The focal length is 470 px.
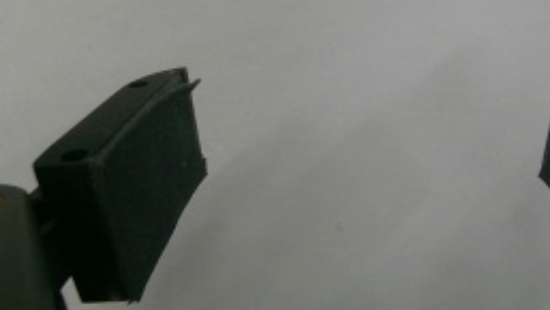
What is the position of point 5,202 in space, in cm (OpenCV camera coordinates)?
(-3.8, 0.7, 7.4)

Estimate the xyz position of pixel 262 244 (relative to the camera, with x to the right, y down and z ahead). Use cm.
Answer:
(-0.3, 2.3, 12.4)

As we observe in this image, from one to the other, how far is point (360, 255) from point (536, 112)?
0.069 metres

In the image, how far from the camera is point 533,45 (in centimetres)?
13.5

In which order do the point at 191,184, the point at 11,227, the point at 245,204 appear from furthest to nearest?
the point at 245,204 > the point at 191,184 > the point at 11,227

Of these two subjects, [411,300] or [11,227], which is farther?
[411,300]

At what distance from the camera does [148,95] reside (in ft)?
0.291

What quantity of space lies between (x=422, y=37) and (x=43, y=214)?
0.362ft

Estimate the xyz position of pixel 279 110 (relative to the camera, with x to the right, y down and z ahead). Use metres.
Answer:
(0.002, -0.013, 0.133)

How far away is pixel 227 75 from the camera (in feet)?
0.446

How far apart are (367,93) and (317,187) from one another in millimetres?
31

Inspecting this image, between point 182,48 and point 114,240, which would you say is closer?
point 114,240

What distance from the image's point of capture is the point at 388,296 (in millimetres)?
120

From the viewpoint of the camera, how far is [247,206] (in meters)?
0.127

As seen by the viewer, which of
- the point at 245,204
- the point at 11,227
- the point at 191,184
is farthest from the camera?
the point at 245,204

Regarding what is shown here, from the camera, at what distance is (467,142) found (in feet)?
0.422

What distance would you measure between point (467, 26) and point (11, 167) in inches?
5.31

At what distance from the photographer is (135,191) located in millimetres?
80

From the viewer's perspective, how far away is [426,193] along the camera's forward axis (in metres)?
0.126

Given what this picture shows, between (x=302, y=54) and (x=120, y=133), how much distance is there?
0.240 feet

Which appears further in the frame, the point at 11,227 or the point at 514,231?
the point at 514,231

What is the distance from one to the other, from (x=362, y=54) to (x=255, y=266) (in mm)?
68

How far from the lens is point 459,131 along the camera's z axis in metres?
0.130
